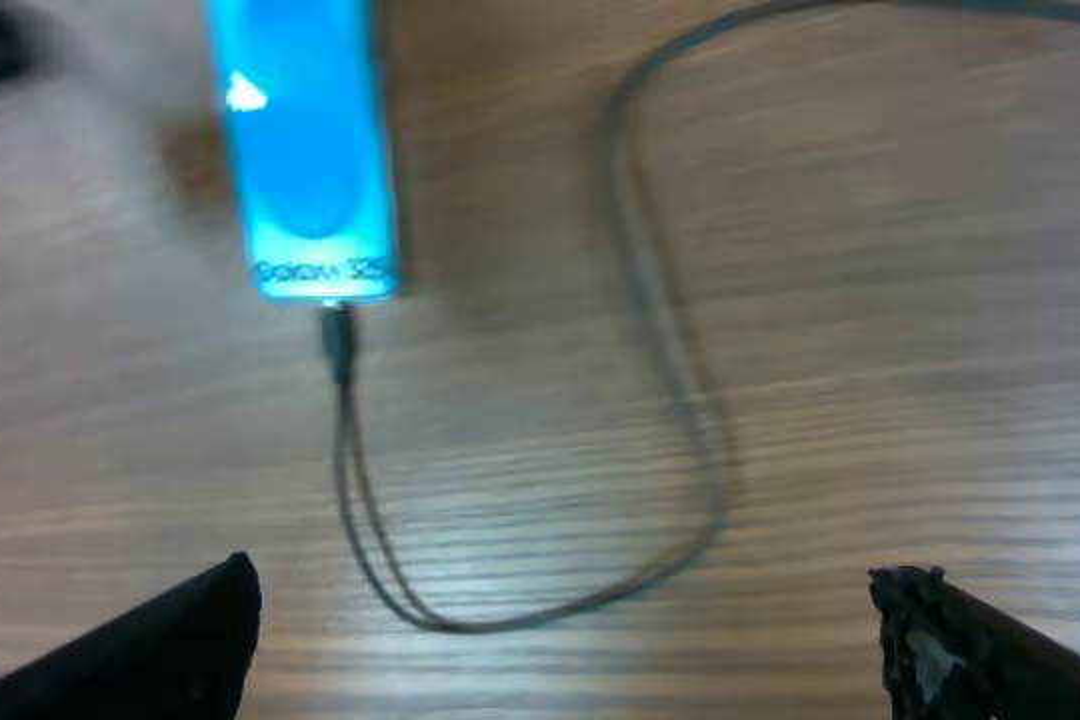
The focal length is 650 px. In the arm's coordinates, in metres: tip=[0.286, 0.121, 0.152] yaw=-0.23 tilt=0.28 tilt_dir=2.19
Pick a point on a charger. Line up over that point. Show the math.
Charger: at (683, 409)
Where the gripper would land: (663, 348)
Error right in the image ≈ 0.009 m
Error up in the image ≈ -0.024 m
Image right, in the arm's axes = (cos(yaw), sin(yaw)) = (cos(-0.23), sin(-0.23)) = (0.974, -0.228)
Image up, in the arm's axes = (-sin(yaw), cos(yaw)) = (0.228, 0.974)
Move = error right × image right + error up × image up = 0.009 × (0.974, -0.228) + (-0.024) × (0.228, 0.974) = (0.003, -0.025) m
Target = tip + move = (0.286, 0.121) + (0.003, -0.025) = (0.289, 0.096) m
Length of the move = √(0.003² + (-0.025)²) = 0.025 m
Lined up already (within 0.02 m)? 0.025 ≥ 0.02, so no
